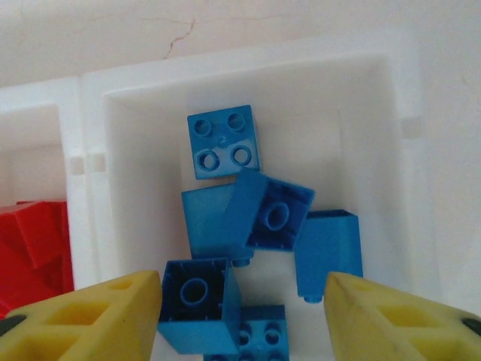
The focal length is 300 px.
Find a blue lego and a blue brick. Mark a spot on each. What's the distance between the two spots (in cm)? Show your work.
Blue lego: pixel (222, 134), depth ≈ 14.1 cm
Blue brick: pixel (199, 320), depth ≈ 12.9 cm
Offset in the image plane ≈ 8.3 cm
Depth offset = 14.1 − 12.9 = 1.2 cm
Straight-line distance = √(offset in the image plane² + depth offset²) = √(8.3² + 1.2²) = 8.4 cm
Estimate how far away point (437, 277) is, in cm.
9.6
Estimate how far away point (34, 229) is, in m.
0.15
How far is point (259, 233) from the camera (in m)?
0.14
